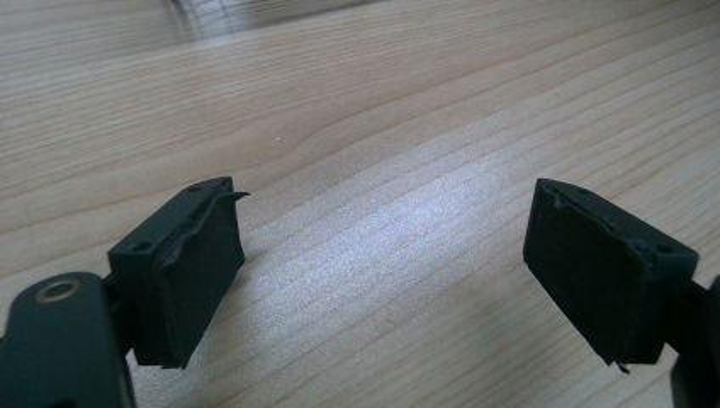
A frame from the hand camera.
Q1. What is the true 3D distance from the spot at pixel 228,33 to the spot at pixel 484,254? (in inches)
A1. 5.3in

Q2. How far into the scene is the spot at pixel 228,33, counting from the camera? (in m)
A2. 0.154m

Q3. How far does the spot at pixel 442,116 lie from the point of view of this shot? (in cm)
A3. 14.6cm

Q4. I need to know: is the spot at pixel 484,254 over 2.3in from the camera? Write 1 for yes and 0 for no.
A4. 1

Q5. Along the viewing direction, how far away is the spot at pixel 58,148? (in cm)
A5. 11.9cm

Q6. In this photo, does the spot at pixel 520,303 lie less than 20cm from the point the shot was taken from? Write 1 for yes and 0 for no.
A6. 1

